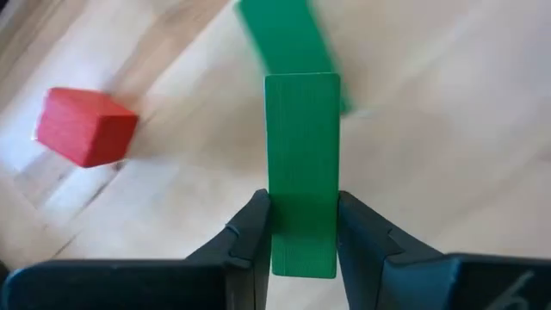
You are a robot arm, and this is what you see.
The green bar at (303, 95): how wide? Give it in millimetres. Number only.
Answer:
23
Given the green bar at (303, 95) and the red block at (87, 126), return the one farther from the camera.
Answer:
red block
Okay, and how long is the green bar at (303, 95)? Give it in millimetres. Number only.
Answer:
70
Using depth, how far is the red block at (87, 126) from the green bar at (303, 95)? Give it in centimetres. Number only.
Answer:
11
